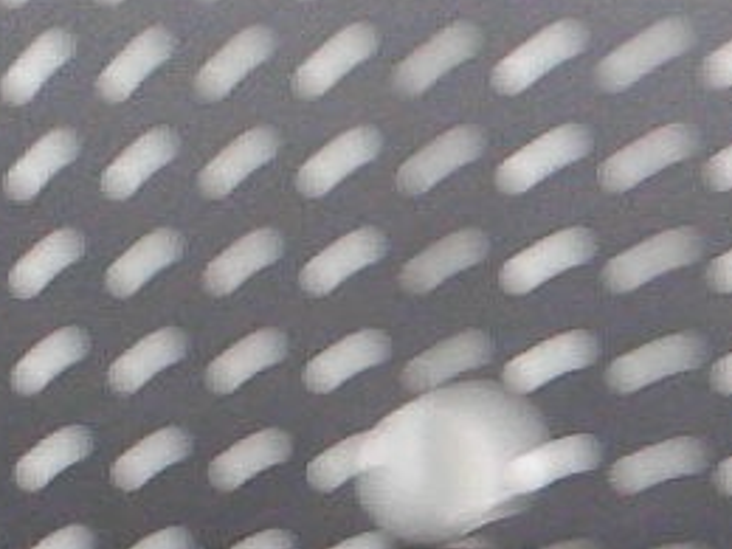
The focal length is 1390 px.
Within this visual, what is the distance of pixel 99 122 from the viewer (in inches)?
8.37

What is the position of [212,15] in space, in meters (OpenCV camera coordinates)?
(-0.024, -0.040, 0.215)

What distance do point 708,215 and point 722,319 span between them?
15mm

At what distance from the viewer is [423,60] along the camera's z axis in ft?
0.691

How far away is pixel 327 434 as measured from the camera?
20.5 centimetres

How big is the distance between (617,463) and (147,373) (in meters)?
0.070

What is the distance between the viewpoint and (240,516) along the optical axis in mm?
207

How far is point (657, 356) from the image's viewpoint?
19.8cm

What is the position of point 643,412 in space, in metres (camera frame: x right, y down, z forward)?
(0.039, 0.020, 0.198)

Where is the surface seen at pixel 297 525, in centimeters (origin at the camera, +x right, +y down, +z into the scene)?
(-1.0, 3.7, 20.6)

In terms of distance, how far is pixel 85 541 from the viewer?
211 millimetres

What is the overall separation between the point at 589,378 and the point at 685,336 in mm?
15

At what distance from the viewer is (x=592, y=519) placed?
19.9 centimetres

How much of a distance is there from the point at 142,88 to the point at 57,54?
1.4 centimetres

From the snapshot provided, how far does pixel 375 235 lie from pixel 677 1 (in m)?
0.056

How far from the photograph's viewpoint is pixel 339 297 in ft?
0.672

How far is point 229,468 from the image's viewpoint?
0.681ft

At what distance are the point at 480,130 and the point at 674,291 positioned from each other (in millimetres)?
37
